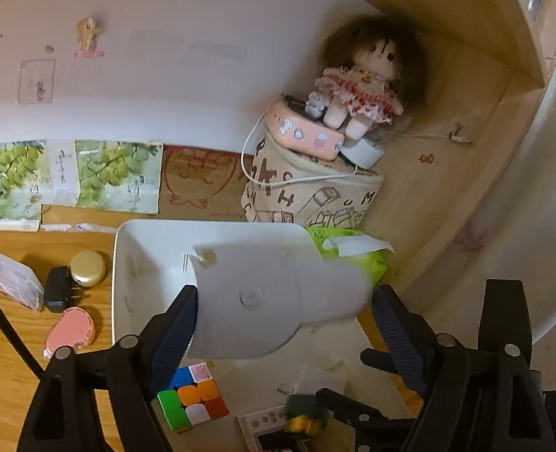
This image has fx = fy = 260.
### what is distance of point (204, 62) to the camera
Tell me briefly.
It's about 30.1 cm away.

### How far is it from point (394, 421) over to point (446, 241)? Tell me briefly.
28.1 cm

### How distant is point (325, 150) from point (296, 295)? Tell me briefly.
About 28.7 cm.

### Is point (394, 421) in front of point (446, 241), as seen from the camera? (yes/no)
Yes.

### Distance of point (325, 150) from the lens? Tell me briefly.
The camera is 34.8 cm from point (325, 150).

